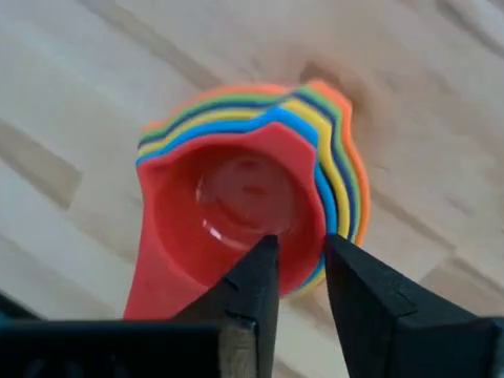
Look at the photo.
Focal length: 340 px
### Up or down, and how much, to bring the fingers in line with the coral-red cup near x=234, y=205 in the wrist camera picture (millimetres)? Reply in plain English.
The gripper-frame vertical offset from the gripper line to the coral-red cup near x=234, y=205 comes out to 4 mm up.

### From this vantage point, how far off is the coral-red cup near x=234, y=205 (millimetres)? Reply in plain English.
The coral-red cup near x=234, y=205 is at a depth of 130 mm.

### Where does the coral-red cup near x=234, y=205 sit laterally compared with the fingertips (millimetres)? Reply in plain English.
For the fingers to line up with the coral-red cup near x=234, y=205, the hand should shift 25 mm left.

